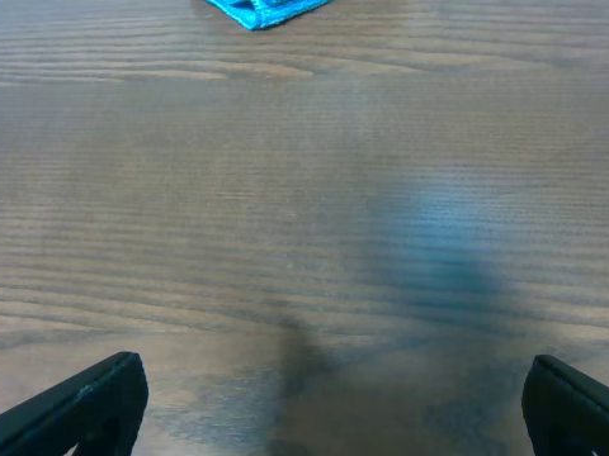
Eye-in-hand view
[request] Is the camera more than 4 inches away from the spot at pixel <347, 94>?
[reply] Yes
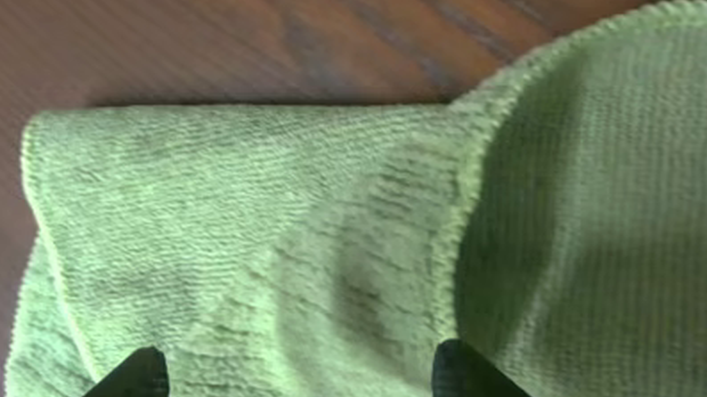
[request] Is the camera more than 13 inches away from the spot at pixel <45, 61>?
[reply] No
